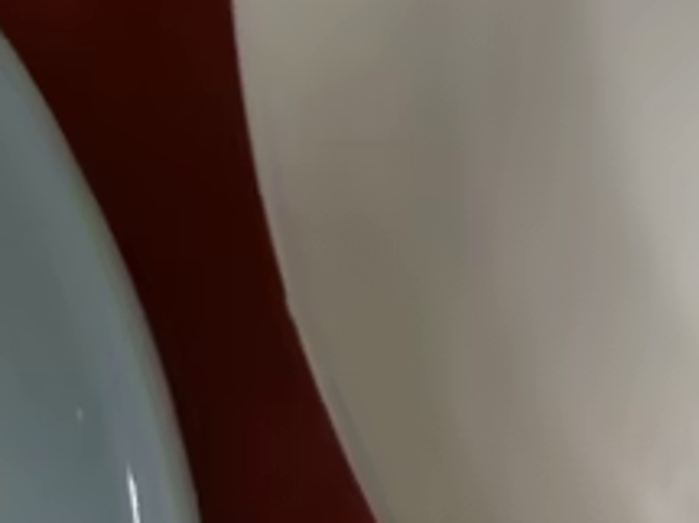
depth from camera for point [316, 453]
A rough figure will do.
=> approx. 0.10 m
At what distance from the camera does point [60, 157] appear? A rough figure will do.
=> approx. 0.10 m
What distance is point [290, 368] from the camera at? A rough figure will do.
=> approx. 0.10 m
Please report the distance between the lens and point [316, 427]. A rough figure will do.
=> approx. 0.10 m
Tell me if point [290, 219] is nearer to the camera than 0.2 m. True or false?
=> true
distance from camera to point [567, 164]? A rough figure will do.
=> approx. 0.08 m
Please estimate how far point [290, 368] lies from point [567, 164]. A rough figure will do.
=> approx. 0.03 m
